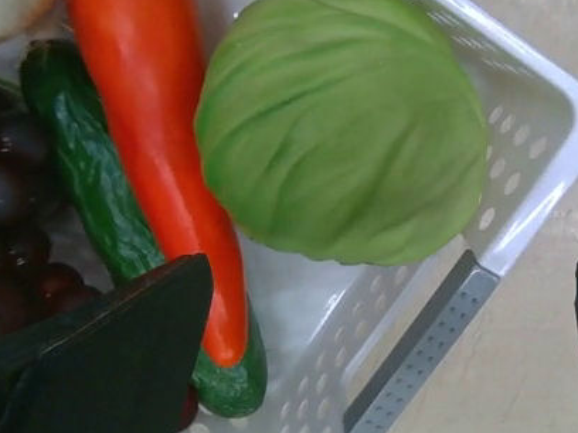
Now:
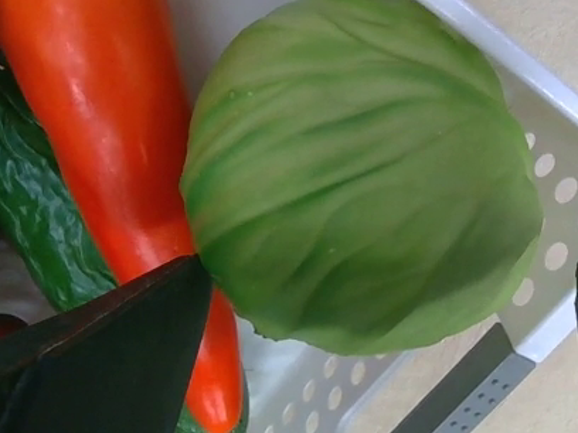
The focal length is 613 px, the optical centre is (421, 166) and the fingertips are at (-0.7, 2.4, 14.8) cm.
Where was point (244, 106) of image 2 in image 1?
[236, 52]
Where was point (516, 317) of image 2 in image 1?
[480, 239]
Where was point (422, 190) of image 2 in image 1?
[364, 100]
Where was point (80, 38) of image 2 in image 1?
[128, 12]
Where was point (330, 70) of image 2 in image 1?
[297, 22]
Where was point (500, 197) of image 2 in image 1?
[436, 116]
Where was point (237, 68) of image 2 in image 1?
[235, 30]
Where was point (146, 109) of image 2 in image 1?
[173, 63]
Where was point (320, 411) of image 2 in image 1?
[328, 371]
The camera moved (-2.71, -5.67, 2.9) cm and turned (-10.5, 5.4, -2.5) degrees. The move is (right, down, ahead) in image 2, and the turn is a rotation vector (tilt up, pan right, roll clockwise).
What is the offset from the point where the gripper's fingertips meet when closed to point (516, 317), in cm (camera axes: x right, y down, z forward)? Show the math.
In image 1: (480, 239)
Lens distortion: small
Without the rotation = (480, 239) rotated by (10.5, -5.4, 2.5) degrees = (421, 127)
Shift in y = 127 - 317 = -190 px
Pixels from centre = 127 - 166 = -39 px
Depth = (focal length * move down - pixels from centre * move ahead) / shift = (613 * (-5.67) - (-39) * 2.9) / (-190) = (-3475.71 - (-113.1)) / (-190) = -3362.61 / (-190) = 17.7 cm
Right of the camera = (x - centre x) * depth / focal length = (516 - 421) * 17.7 / 613 = 2.7 cm
Down from the camera = (y - centre y) * depth / focal length = (317 - 166) * 17.7 / 613 = 4.4 cm
Offset = (right, down, depth) - fingertips = (2.7, 4.4, 17.7) - (-0.7, 2.4, 14.8) = (3.4, 2.0, 2.9) cm
Is that point where the fingertips would close? no
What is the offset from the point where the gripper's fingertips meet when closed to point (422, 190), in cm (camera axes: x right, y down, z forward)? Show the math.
In image 1: (364, 100)
Lens distortion: small
Without the rotation = (364, 100) rotated by (10.5, -5.4, 2.5) degrees = (307, -23)
Shift in y = -23 - 190 = -213 px
Pixels from centre = -23 - 166 = -189 px
Depth = (focal length * move down - pixels from centre * move ahead) / shift = (613 * (-5.67) - (-189) * 2.9) / (-213) = (-3475.71 - (-548.1)) / (-213) = -2927.61 / (-213) = 13.7 cm
Right of the camera = (x - centre x) * depth / focal length = (422 - 421) * 13.7 / 613 = 0.0 cm
Down from the camera = (y - centre y) * depth / focal length = (190 - 166) * 13.7 / 613 = 0.5 cm
Offset = (right, down, depth) - fingertips = (0.0, 0.5, 13.7) - (-0.7, 2.4, 14.8) = (0.7, -1.9, -1.1) cm
Is that point where the fingertips would close? no
